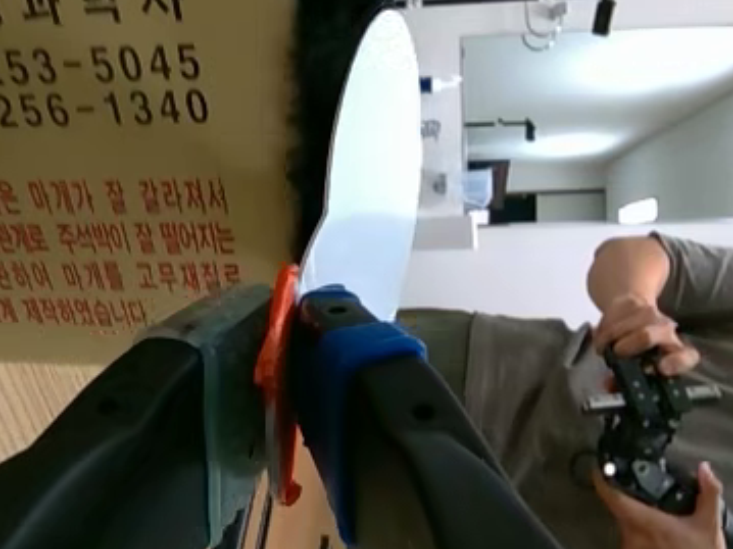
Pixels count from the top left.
Of the spot at [203, 439] and the spot at [364, 23], which is a longer way from the camera? Answer in JSON.
Answer: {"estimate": "spot at [364, 23]"}
which is nearer, the spot at [321, 519] or the spot at [476, 192]
Answer in JSON.
Answer: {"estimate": "spot at [321, 519]"}
Which is more close to camera, the spot at [166, 213] or the spot at [84, 352]? Answer in JSON.
Answer: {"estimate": "spot at [166, 213]"}
